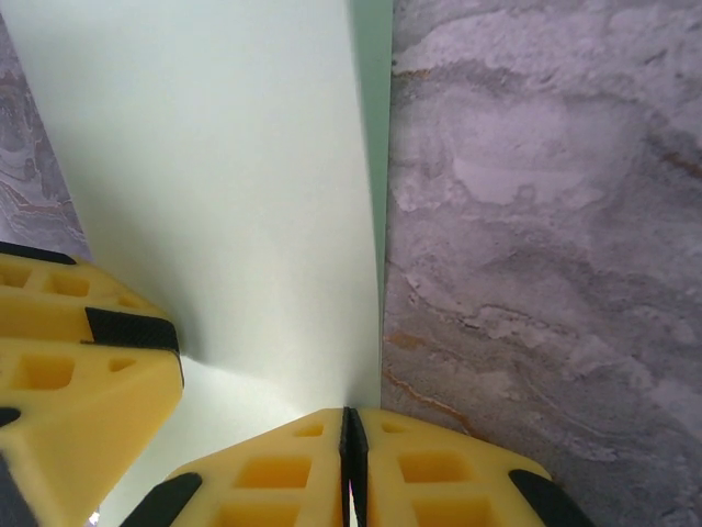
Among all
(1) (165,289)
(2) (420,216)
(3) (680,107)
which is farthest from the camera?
(1) (165,289)

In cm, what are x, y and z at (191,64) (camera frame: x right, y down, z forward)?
(-3.3, -4.1, 8.8)

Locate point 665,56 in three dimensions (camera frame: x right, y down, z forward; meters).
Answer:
(0.037, -0.025, 0.051)

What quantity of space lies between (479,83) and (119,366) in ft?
0.310

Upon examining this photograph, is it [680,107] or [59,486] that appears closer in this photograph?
[680,107]

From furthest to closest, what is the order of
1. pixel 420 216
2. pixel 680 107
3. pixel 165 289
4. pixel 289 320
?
1. pixel 165 289
2. pixel 289 320
3. pixel 420 216
4. pixel 680 107

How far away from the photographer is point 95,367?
3.64 inches

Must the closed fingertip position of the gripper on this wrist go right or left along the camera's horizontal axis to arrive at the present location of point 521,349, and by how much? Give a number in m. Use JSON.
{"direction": "right", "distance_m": 0.026}

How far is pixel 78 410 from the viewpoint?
0.271 feet

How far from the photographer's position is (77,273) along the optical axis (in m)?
0.119

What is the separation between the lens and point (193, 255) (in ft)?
0.350

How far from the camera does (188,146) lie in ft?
0.314

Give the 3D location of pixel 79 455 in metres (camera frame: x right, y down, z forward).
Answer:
(-0.055, 0.038, 0.085)

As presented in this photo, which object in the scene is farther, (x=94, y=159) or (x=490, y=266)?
(x=94, y=159)

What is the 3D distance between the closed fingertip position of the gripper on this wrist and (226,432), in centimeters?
4.8

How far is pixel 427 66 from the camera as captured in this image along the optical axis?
0.066 meters

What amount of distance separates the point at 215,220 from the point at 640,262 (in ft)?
0.269

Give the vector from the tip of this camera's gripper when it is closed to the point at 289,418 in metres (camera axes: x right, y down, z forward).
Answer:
(-0.017, 0.003, 0.012)

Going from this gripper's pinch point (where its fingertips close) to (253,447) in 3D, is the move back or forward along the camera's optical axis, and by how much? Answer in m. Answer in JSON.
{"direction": "back", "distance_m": 0.022}

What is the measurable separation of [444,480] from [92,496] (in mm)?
76

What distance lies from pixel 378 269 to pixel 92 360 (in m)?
0.067

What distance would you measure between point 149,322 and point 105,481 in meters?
0.038

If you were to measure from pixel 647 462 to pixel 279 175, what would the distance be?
78 mm

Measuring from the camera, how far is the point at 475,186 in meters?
0.067

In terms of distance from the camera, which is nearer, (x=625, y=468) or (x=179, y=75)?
(x=625, y=468)

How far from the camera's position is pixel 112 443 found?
9.3cm

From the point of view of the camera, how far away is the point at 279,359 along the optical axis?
10.1 cm
